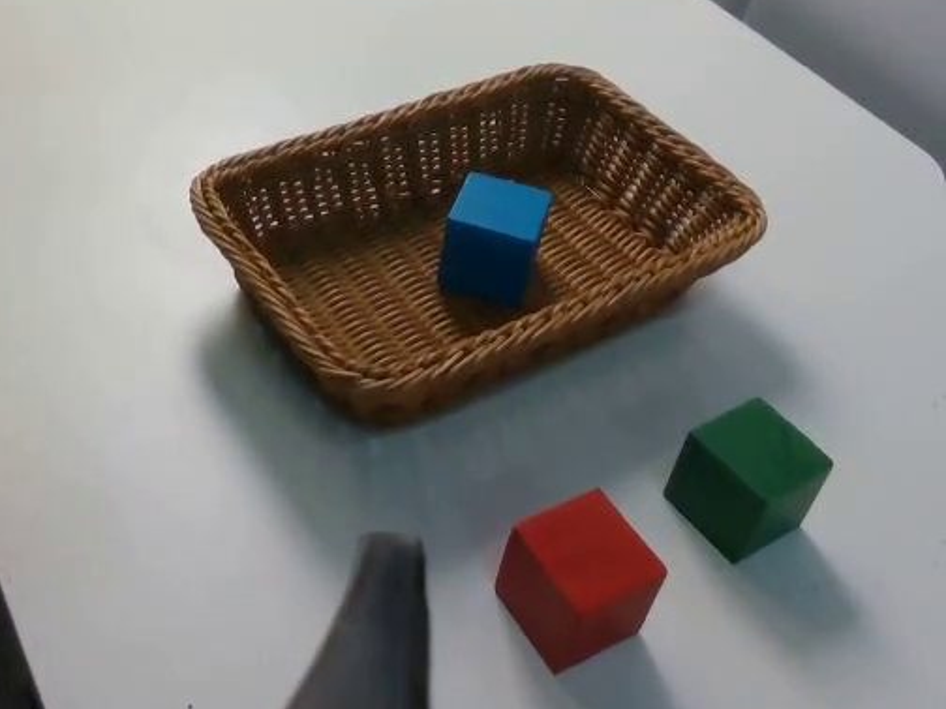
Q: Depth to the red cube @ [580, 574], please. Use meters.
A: ~0.485 m.
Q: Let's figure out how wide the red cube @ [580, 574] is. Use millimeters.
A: ~67 mm.
